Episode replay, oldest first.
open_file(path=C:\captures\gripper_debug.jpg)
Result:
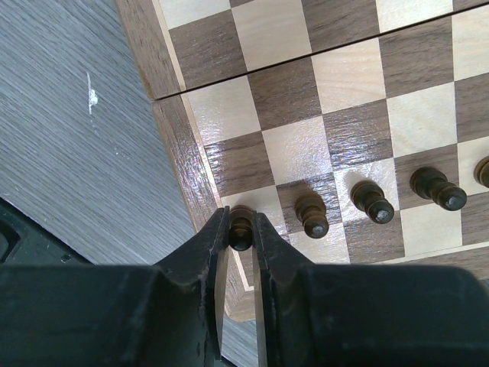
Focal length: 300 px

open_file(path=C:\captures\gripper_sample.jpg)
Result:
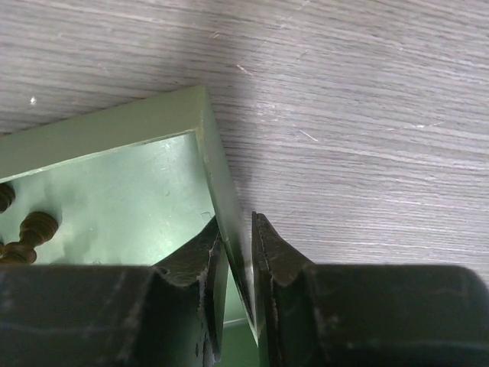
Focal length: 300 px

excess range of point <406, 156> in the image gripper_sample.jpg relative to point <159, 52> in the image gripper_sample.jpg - 0.040 m
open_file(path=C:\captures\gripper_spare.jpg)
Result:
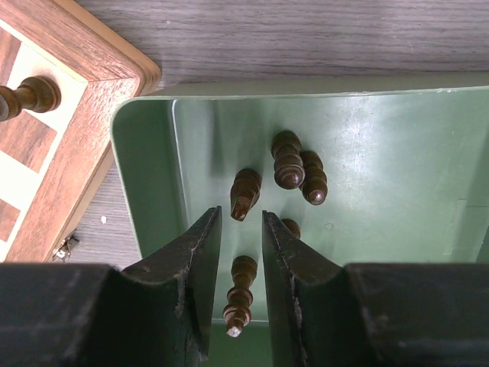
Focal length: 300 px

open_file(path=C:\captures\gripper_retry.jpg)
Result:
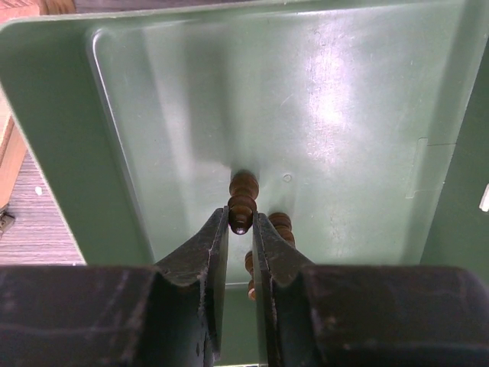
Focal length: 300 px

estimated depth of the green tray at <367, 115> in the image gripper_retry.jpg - 0.159 m
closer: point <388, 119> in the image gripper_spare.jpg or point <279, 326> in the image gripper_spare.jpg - point <279, 326> in the image gripper_spare.jpg
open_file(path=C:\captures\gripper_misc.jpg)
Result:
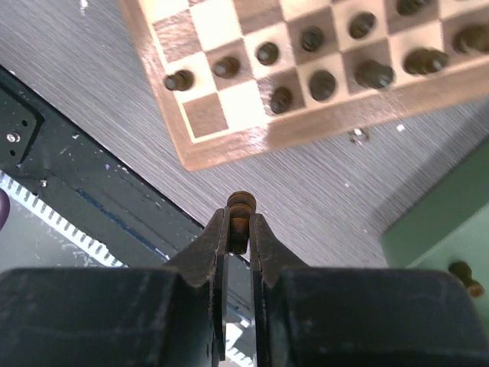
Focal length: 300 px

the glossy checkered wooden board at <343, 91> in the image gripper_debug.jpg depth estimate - 0.141 m
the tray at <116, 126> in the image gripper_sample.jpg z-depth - 0.118 m
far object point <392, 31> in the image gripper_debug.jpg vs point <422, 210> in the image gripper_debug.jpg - point <422, 210> in the image gripper_debug.jpg
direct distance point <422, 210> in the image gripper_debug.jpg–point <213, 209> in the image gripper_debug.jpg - 0.111 m
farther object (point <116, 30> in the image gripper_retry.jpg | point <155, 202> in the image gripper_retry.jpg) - point <155, 202> in the image gripper_retry.jpg
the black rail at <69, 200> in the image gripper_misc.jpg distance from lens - 0.321 m
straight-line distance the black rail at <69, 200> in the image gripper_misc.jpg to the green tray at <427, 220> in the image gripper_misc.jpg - 0.344 m
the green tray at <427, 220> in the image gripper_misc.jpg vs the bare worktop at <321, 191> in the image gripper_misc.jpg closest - the green tray
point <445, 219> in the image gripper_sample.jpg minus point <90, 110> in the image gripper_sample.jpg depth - 0.058 m
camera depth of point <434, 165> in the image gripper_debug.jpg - 0.149 m
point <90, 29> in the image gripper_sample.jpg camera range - 0.120 m
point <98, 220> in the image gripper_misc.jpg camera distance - 0.325 m
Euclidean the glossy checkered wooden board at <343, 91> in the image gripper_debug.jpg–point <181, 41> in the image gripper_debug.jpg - 0.080 m
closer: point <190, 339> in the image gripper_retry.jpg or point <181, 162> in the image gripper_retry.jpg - point <190, 339> in the image gripper_retry.jpg
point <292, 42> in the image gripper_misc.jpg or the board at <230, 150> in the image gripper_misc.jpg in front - point <292, 42> in the image gripper_misc.jpg
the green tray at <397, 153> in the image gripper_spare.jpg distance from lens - 0.167 m
